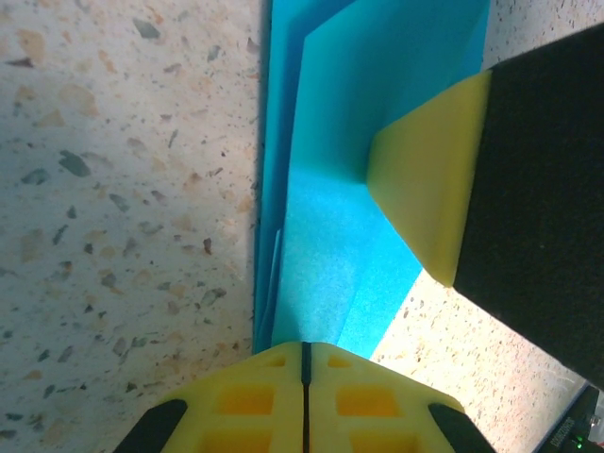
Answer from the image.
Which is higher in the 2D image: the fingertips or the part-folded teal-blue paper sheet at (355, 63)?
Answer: In the 2D image, the part-folded teal-blue paper sheet at (355, 63) appears higher than the fingertips.
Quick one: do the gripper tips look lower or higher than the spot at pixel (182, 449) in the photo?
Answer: The gripper tips are higher in the photo.
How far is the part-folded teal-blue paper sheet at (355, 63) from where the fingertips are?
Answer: Looks like 7.7 centimetres.
